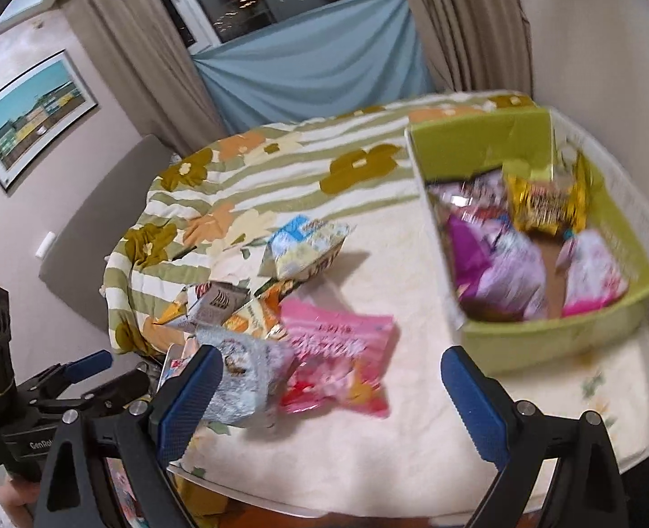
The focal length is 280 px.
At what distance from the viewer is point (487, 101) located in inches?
33.24

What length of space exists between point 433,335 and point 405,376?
53 mm

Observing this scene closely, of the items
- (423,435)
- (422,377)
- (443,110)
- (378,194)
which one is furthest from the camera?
(443,110)

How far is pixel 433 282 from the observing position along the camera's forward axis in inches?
12.28

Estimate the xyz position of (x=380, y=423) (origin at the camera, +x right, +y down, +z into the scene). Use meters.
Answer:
(0.056, 0.160, 0.242)

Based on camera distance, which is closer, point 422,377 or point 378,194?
point 422,377

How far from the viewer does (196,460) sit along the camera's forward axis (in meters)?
0.27

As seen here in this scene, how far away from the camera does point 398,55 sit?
1068 mm

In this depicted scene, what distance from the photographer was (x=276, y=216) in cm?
81.6

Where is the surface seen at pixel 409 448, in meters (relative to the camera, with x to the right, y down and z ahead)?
(0.082, 0.177, 0.215)

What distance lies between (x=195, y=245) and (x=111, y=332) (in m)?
0.43

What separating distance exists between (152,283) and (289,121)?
1.13m

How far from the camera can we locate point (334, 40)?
105.0cm

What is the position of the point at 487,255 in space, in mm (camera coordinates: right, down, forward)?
(144, -9, 217)

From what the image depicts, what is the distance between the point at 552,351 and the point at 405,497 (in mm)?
185

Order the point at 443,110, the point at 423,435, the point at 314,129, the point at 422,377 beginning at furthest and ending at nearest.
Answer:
the point at 314,129 → the point at 443,110 → the point at 422,377 → the point at 423,435

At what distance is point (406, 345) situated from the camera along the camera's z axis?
0.929 ft

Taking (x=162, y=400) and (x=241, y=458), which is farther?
(x=241, y=458)

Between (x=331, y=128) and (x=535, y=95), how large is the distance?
3.463 feet

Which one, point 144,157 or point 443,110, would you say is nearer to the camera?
point 443,110

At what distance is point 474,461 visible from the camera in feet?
0.60

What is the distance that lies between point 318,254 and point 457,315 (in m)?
0.18

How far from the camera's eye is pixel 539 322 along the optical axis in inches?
5.35
